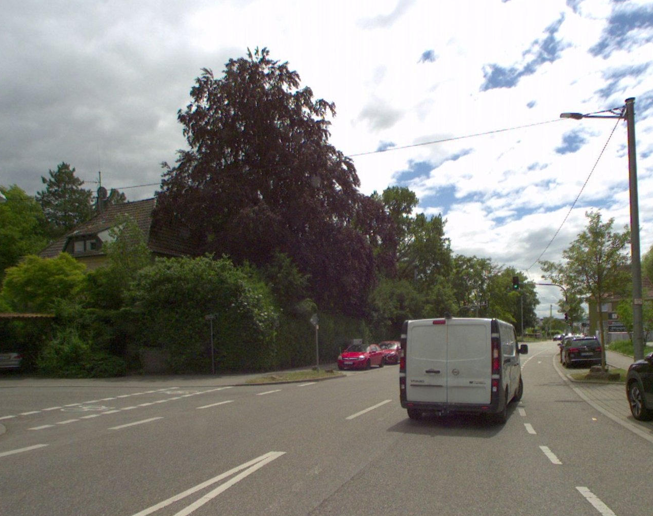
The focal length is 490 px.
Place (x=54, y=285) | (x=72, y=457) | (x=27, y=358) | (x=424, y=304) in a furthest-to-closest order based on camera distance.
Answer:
(x=424, y=304), (x=54, y=285), (x=27, y=358), (x=72, y=457)

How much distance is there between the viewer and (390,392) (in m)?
13.9

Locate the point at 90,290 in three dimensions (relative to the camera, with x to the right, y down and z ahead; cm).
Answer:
(-1178, 173, 2565)

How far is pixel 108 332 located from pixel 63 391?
20.6 feet

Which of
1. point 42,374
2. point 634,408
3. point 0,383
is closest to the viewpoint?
point 634,408

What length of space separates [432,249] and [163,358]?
38.3 metres

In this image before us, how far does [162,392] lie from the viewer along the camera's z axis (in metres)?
16.9

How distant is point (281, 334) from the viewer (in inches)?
1035

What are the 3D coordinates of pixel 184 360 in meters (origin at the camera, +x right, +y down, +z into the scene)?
(-6.55, 4.76, 22.98)

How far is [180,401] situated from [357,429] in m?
7.95

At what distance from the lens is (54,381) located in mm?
20598

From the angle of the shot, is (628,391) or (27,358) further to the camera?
(27,358)

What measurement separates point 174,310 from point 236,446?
17720 millimetres

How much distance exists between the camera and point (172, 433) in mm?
8662

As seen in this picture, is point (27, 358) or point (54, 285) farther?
point (54, 285)

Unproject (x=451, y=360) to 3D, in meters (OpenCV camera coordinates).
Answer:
(2.21, 1.77, 8.43)

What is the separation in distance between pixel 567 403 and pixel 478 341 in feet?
14.7

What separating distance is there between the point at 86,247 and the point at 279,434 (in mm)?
30487

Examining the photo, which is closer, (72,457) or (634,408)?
(72,457)

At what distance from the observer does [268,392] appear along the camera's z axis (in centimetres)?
1570

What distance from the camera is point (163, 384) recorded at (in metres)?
19.5

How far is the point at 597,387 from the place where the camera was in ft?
45.5

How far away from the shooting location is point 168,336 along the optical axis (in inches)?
910
